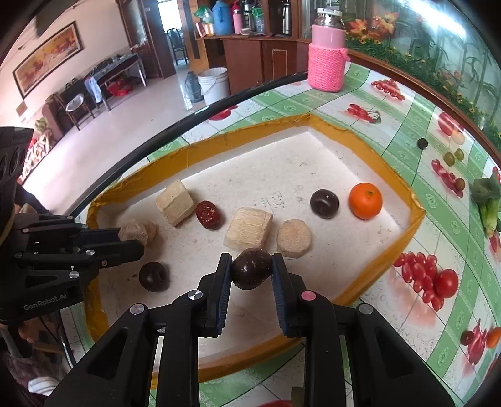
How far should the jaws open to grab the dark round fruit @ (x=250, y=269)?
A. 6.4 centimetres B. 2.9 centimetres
B.
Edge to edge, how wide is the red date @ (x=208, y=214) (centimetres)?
2.1 centimetres.
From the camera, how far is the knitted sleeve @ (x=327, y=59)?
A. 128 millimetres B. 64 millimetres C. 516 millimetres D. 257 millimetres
D.
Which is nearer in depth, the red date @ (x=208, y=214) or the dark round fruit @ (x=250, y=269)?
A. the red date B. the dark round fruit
B.
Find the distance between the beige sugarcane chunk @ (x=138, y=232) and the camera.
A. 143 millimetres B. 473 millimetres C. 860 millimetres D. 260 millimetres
A.
